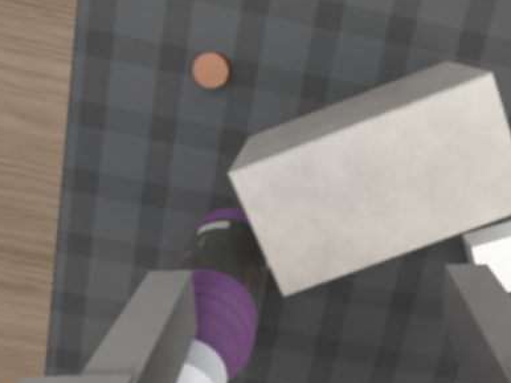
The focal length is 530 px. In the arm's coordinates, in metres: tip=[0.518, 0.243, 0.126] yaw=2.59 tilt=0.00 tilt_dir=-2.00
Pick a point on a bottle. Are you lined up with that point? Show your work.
Bottle: at (221, 300)
Going straight down, the gripper lands at: (318, 248)
Gap right in the picture ≈ -0.036 m
Gap up in the picture ≈ -0.012 m
Picture right, in the arm's axes = (cos(yaw), sin(yaw)) = (cos(2.59), sin(2.59)) = (-0.852, 0.524)
Picture up, in the arm's axes = (-sin(yaw), cos(yaw)) = (-0.524, -0.852)
Move = gap right · picture right + gap up · picture up = -0.036 · (-0.852, 0.524) + (-0.012) · (-0.524, -0.852) = (0.037, -0.009) m
New position = tip + move = (0.518, 0.243) + (0.037, -0.009) = (0.555, 0.234) m
Distance to move = √(0.037² + (-0.009)²) = 0.038 m
Lined up (within 0.02 m)? 0.038 ≥ 0.02, so no
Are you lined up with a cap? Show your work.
Cap: at (212, 69)
Going straight down, the gripper lands at: (318, 248)
Gap right in the picture ≈ -0.049 m
Gap up in the picture ≈ 0.066 m
Picture right, in the arm's axes = (cos(yaw), sin(yaw)) = (cos(2.59), sin(2.59)) = (-0.852, 0.524)
Picture up, in the arm's axes = (-sin(yaw), cos(yaw)) = (-0.524, -0.852)
Move = gap right · picture right + gap up · picture up = -0.049 · (-0.852, 0.524) + 0.066 · (-0.524, -0.852) = (0.007, -0.082) m
New position = tip + move = (0.518, 0.243) + (0.007, -0.082) = (0.525, 0.161) m
Distance to move = √(0.007² + (-0.082)²) = 0.082 m
Lined up (within 0.02 m)? 0.082 ≥ 0.02, so no
